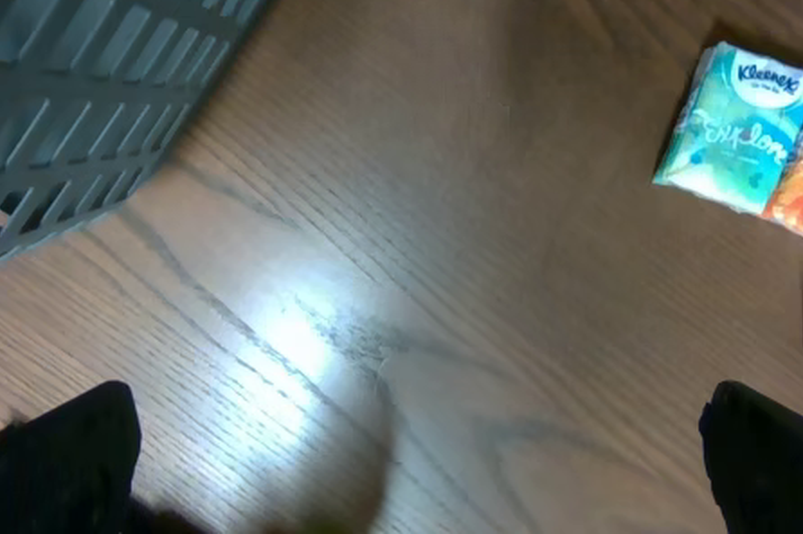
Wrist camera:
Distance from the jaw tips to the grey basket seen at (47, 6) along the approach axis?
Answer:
About 9 cm.
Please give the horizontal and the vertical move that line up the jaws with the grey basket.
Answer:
Left: 10 cm; up: 5 cm.
